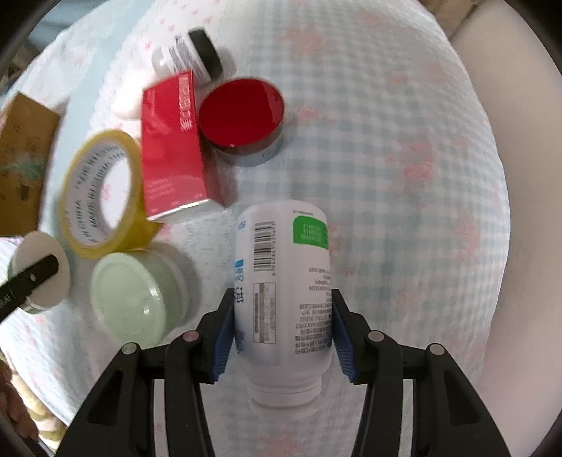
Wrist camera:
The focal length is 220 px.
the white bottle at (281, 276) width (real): 4.5 cm
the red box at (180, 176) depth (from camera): 10.8 cm
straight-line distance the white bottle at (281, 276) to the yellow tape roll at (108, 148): 16.8 cm
